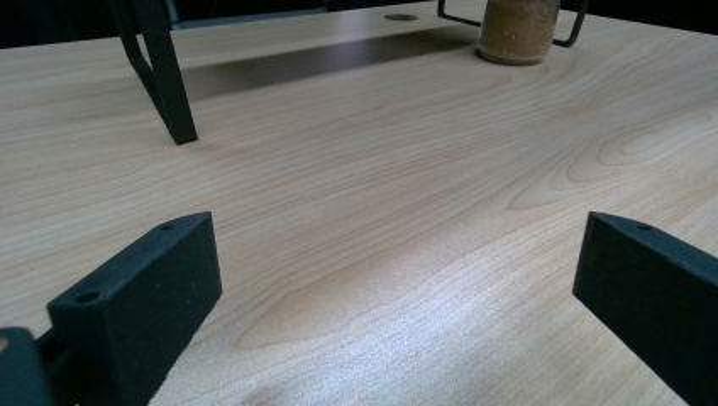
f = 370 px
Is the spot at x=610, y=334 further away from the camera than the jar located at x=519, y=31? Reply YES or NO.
NO
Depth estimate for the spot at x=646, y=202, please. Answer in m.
Approximately 0.236 m.
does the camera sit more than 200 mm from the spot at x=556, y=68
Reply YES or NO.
YES
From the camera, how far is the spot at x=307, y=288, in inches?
I'd say 7.0 in.
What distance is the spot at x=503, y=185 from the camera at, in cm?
Approximately 25.0 cm.
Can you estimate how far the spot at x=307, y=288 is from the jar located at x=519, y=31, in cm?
About 40.7 cm.
